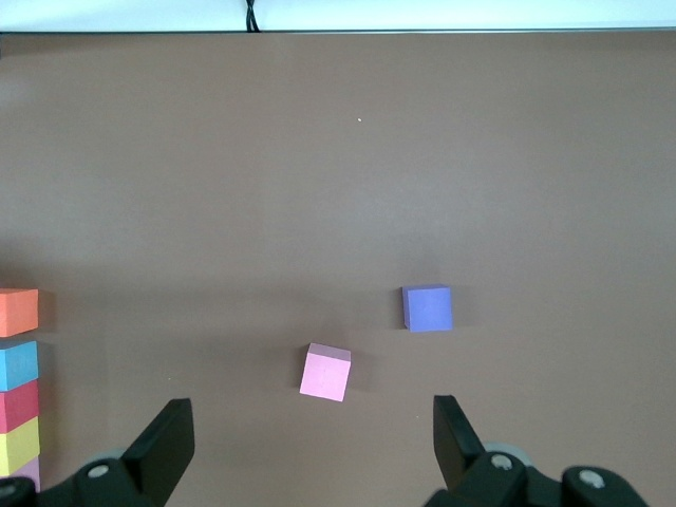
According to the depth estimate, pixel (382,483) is 25.2 in from the camera.
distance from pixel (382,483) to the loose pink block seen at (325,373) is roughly 8.6 in
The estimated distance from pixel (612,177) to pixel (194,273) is 26.0 in.
